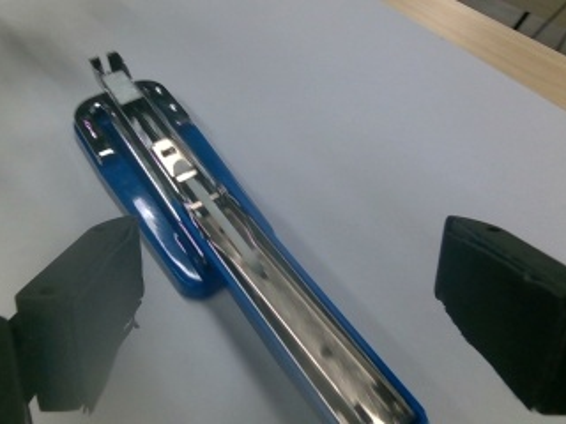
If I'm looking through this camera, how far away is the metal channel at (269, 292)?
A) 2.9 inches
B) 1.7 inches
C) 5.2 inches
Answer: C
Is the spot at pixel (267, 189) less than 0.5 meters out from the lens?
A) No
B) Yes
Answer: B
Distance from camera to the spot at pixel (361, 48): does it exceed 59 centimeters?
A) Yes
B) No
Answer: B
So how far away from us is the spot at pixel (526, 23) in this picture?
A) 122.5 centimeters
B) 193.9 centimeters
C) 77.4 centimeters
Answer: A
